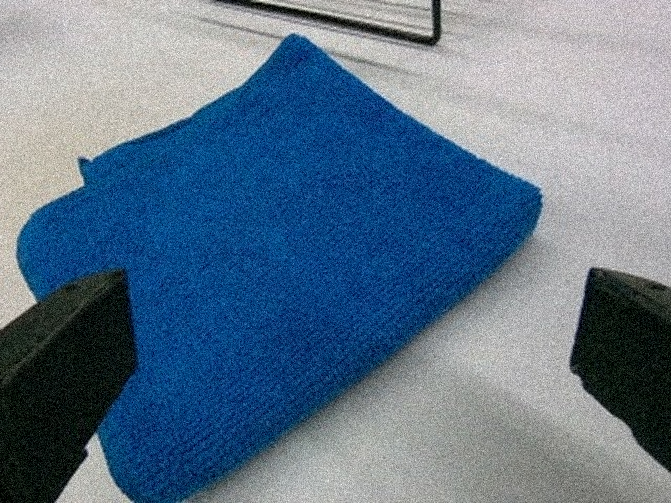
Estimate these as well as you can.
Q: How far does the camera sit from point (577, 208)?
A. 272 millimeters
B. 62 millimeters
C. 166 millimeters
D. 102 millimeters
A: C
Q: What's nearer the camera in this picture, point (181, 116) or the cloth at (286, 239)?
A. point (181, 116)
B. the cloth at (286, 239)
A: B
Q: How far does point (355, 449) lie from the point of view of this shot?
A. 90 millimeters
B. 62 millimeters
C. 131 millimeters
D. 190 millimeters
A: C
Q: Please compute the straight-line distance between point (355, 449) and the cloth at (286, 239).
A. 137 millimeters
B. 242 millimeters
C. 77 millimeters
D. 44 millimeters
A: C
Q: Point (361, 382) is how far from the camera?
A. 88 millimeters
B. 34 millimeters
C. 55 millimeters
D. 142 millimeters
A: D
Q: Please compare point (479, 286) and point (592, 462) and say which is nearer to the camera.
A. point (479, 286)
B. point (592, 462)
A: B
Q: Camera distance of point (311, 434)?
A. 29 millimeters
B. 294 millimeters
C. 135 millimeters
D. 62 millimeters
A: C
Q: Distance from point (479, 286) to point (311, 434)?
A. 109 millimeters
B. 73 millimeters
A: B
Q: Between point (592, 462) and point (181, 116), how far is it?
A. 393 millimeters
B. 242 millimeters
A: B
